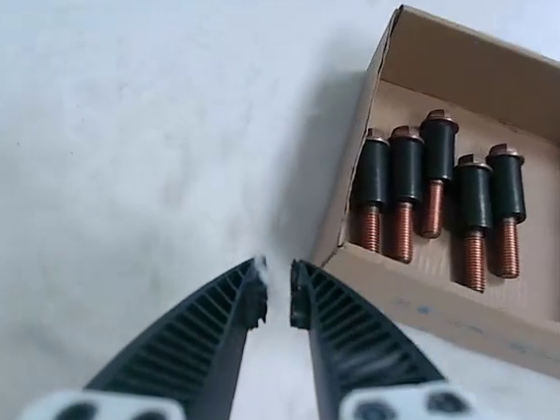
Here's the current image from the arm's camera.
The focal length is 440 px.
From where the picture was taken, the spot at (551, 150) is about 29 centimetres away.
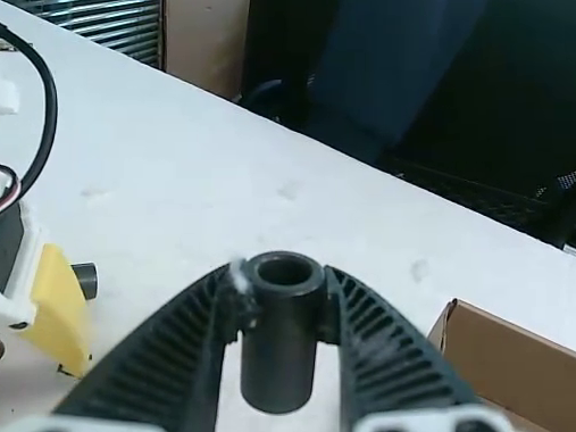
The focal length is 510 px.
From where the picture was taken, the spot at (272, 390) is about 13 centimetres away.
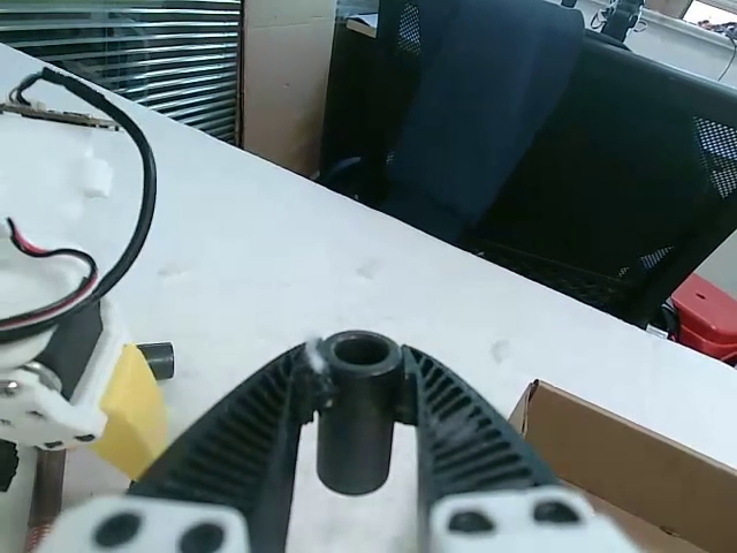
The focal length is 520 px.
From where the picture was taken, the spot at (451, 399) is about 11 centimetres away.
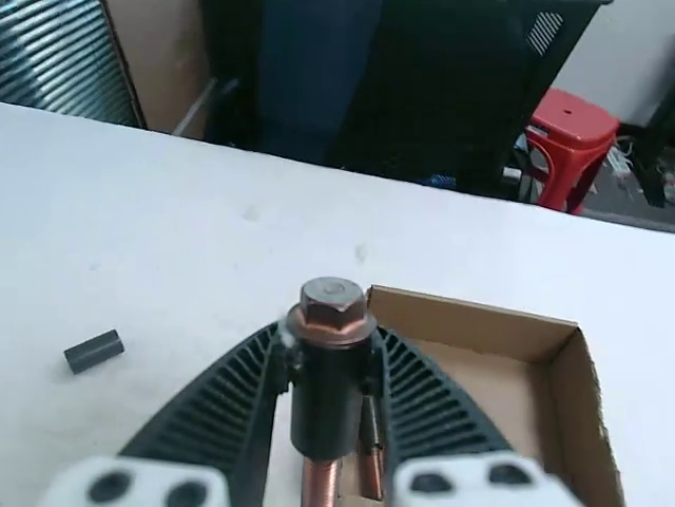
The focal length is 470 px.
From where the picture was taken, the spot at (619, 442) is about 35 centimetres away.
